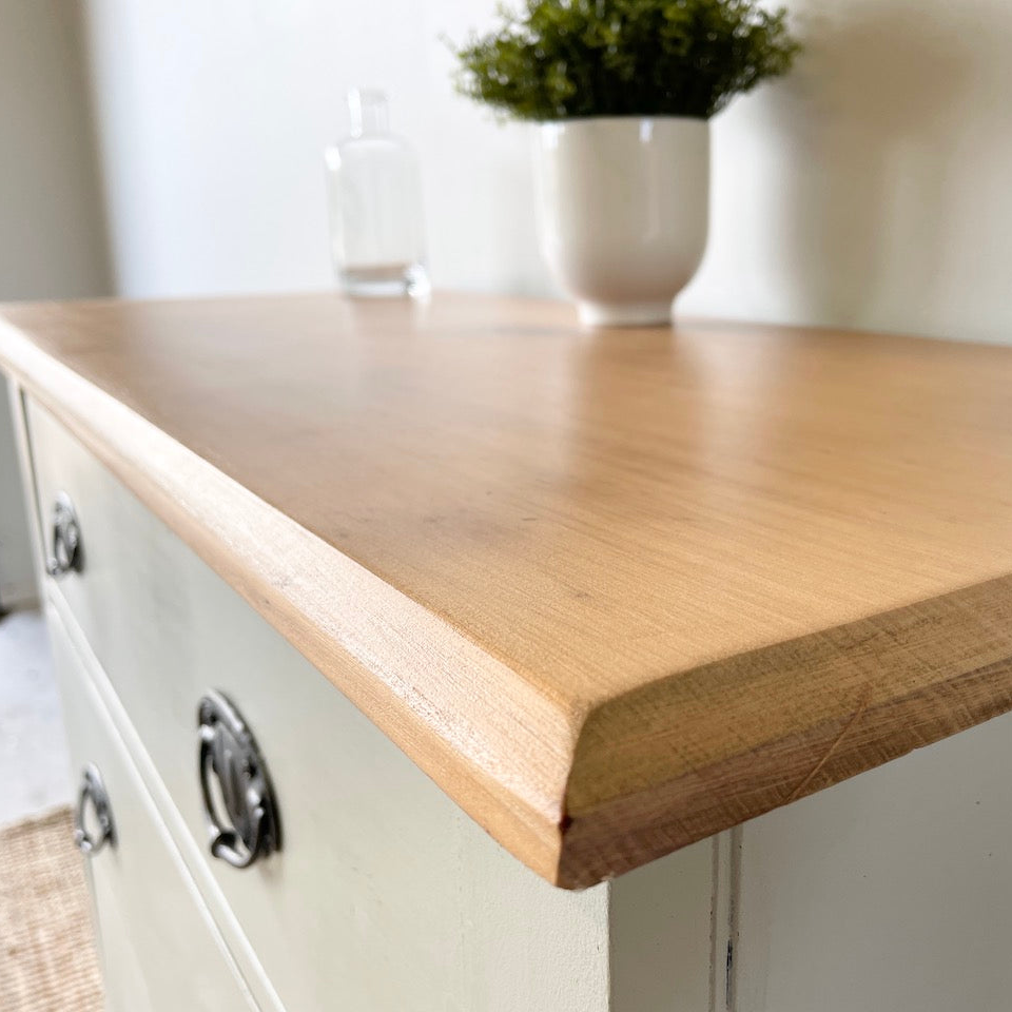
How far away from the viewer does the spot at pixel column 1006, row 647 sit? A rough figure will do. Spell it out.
Forty-three centimetres
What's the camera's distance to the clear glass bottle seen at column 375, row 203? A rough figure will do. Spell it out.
One hundred forty-two centimetres
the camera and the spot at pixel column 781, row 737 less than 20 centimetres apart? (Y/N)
N
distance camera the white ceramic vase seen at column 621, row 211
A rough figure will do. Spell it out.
Ninety-four centimetres
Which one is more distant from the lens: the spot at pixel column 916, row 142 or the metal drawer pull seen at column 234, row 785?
The spot at pixel column 916, row 142
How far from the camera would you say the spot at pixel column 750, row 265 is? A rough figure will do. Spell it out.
One hundred three centimetres
